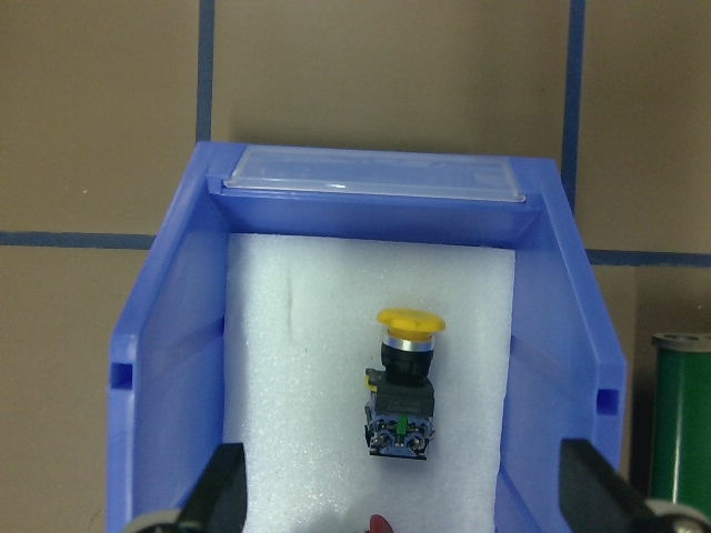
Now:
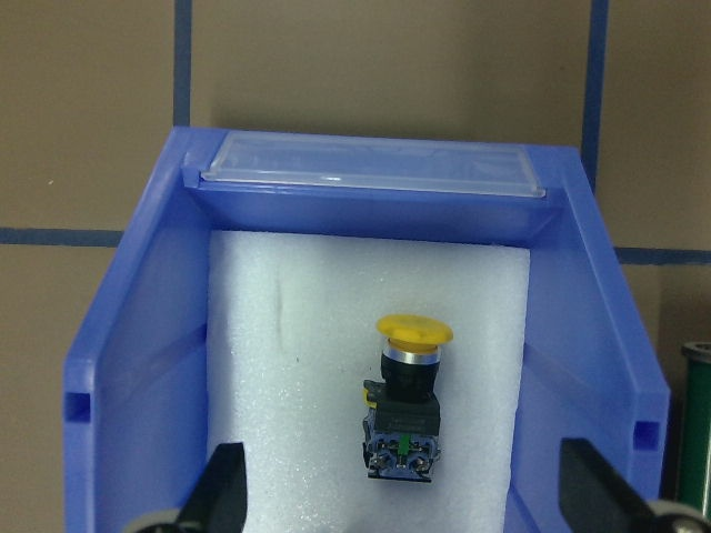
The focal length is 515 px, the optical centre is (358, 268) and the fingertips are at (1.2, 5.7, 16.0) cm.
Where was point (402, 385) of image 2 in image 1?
[399, 370]
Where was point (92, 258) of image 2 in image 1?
[121, 259]
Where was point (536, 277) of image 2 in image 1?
[520, 275]
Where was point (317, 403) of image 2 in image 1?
[323, 390]
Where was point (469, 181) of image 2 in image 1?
[460, 188]
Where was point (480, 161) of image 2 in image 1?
[470, 171]
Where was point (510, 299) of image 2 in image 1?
[497, 295]
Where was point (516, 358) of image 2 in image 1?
[503, 349]
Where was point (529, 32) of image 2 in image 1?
[514, 58]
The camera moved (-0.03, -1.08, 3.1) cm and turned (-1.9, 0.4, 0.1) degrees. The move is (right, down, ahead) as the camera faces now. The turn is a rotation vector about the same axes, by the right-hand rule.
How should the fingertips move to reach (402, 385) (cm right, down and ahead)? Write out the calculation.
Match in image 1: (399, 370)
Lens distortion: small
Without the rotation = (399, 370) rotated by (1.9, -0.4, -0.1) degrees = (395, 352)
Disparity in y = 352 - 385 = -33 px
Pixels from centre = 352 - 268 = 84 px
Depth = (focal length × move down - pixels from centre × move ahead) / disparity = (515 × (-1.08) - 84 × 3.1) / (-33) = (-556.2 - 260.4) / (-33) = -816.6 / (-33) = 24.7 cm
Right of the camera = (x - centre x) × depth / focal length = (402 - 358) × 24.7 / 515 = 2.1 cm
Down from the camera = (y - centre y) × depth / focal length = (385 - 268) × 24.7 / 515 = 5.6 cm
From the fingertips = (right, down, depth) - fingertips = (2.1, 5.6, 24.7) - (1.2, 5.7, 16.0) = (0.9, -0.1, 8.7) cm
Between the fingers? no
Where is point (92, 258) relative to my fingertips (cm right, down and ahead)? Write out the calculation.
Match in image 1: (121, 259)
Lens distortion: small
Without the rotation = (121, 259) rotated by (1.9, -0.4, -0.1) degrees = (116, 242)
Disparity in x = 116 - 92 = 24 px
Pixels from centre = 116 - 358 = -242 px
Depth = (focal length × move right - pixels from centre × move ahead) / disparity = (515 × (-0.03) - (-242) × 3.1) / 24 = (-15.45 - (-750.2)) / 24 = 734.75 / 24 = 30.6 cm
Right of the camera = (x - centre x) × depth / focal length = (92 - 358) × 30.6 / 515 = -15.8 cm
Down from the camera = (y - centre y) × depth / focal length = (258 - 268) × 30.6 / 515 = -0.6 cm
From the fingertips = (right, down, depth) - fingertips = (-15.8, -0.6, 30.6) - (1.2, 5.7, 16.0) = (-17.0, -6.3, 14.6) cm
Between the fingers? no
